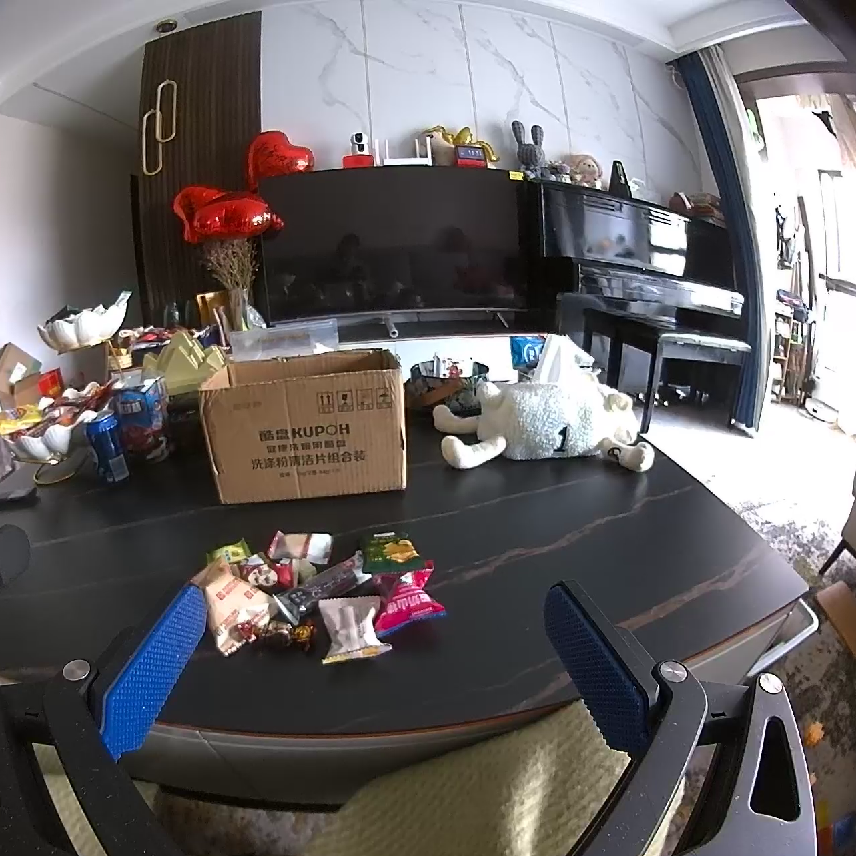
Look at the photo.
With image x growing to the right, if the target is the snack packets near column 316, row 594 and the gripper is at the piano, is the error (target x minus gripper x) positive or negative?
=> negative
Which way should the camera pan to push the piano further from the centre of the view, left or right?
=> left
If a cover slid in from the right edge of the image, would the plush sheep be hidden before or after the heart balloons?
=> before
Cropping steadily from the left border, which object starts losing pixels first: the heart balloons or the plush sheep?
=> the heart balloons
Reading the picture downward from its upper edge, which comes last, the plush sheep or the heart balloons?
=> the plush sheep
